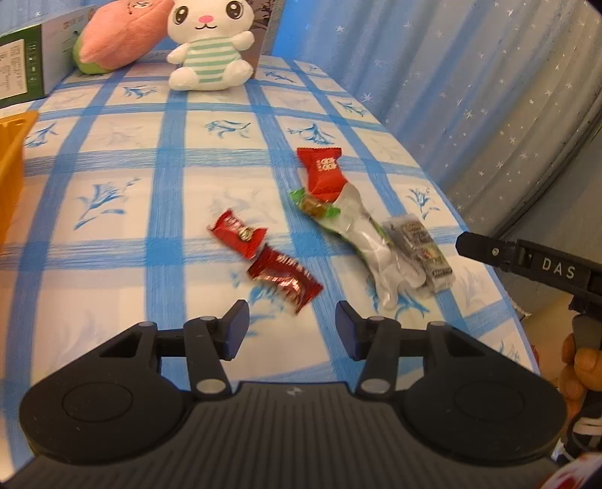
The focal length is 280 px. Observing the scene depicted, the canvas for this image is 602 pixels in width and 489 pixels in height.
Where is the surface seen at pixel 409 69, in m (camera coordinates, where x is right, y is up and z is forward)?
(0.300, 0.436, 0.588)

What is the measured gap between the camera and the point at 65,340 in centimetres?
12.8

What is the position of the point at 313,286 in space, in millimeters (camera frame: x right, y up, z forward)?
(15, -35, 202)

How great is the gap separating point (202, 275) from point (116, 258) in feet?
0.222

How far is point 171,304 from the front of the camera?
0.170 metres

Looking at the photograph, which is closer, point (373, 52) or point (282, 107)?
point (282, 107)

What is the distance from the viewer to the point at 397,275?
216mm

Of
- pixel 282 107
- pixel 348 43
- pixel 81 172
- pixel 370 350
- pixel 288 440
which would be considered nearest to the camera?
pixel 288 440

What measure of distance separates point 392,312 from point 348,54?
0.644 metres

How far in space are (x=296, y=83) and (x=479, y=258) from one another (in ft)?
1.451

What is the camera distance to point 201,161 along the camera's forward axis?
26.1cm

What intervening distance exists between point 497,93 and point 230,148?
87.6 cm

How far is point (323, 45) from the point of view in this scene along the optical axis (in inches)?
22.92

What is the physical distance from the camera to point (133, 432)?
0.040m

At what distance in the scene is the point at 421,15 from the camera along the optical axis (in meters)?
0.478

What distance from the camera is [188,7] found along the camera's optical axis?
26.5 cm

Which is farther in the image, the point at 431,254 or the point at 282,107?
the point at 282,107

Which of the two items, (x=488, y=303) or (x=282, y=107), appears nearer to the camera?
(x=488, y=303)

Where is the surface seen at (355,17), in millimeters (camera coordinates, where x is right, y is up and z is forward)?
(149, 533, 512)

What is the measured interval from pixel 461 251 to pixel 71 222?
0.309m

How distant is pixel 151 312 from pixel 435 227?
0.307 metres

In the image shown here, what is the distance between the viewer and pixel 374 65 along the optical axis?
0.606 meters

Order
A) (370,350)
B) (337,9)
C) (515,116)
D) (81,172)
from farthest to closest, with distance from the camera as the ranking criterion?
1. (515,116)
2. (337,9)
3. (81,172)
4. (370,350)
